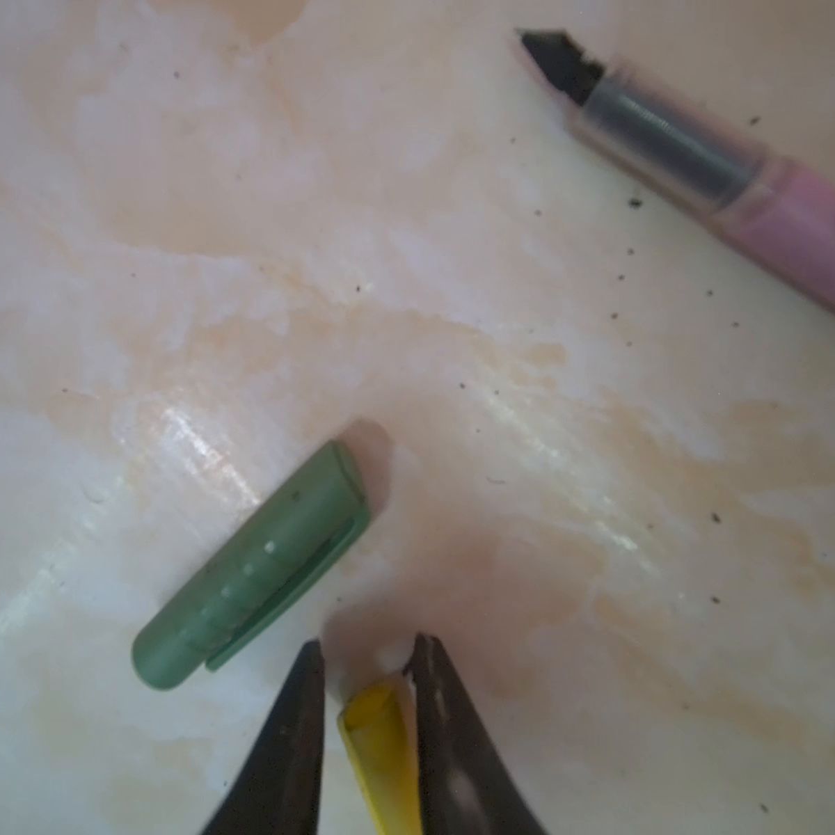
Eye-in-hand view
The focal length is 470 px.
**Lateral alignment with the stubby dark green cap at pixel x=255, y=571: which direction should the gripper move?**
left

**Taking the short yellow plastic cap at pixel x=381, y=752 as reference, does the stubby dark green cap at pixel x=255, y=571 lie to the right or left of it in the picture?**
left

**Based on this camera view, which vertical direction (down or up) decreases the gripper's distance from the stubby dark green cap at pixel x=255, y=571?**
up

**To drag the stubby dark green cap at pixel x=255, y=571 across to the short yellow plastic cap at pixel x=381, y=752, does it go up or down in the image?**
down

